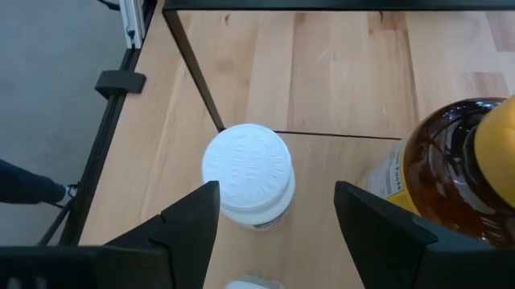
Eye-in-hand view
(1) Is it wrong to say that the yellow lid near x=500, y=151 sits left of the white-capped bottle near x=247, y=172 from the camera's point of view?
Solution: yes
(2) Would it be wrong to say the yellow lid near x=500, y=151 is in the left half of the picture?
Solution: yes
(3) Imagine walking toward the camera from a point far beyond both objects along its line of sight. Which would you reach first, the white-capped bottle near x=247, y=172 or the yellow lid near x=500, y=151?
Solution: the white-capped bottle
